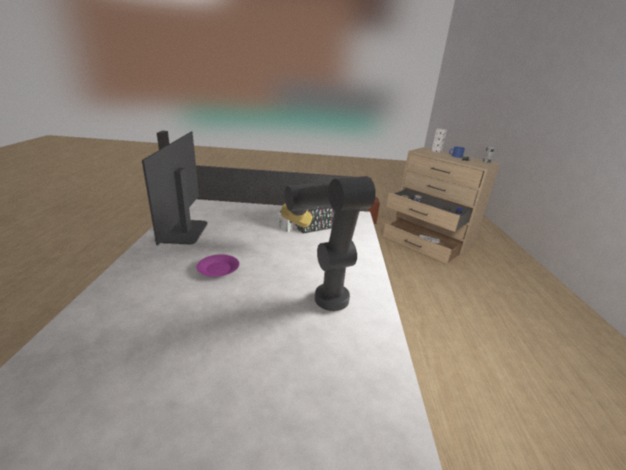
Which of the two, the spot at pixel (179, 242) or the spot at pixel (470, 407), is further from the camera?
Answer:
The spot at pixel (470, 407).
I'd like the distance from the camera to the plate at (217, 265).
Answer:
1.25 m.
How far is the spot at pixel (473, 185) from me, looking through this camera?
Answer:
2.62 m.
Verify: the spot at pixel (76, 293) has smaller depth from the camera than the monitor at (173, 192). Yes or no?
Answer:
No.
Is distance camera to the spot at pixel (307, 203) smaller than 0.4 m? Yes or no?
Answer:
No.
